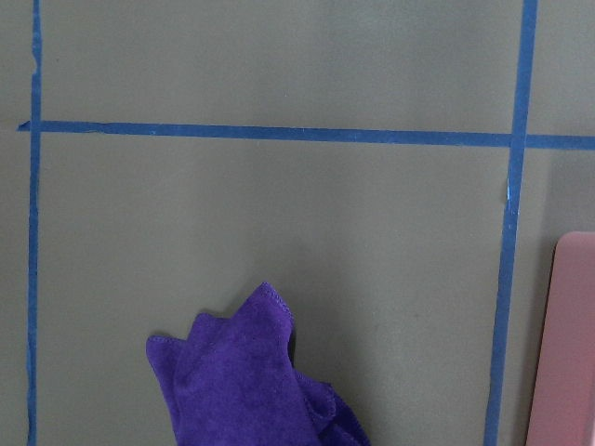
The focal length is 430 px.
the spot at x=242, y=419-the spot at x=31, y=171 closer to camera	spot at x=242, y=419
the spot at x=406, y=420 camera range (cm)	34.3
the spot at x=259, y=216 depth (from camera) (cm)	35.1
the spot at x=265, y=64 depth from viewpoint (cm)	34.2
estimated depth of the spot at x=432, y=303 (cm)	33.3
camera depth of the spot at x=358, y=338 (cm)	34.5
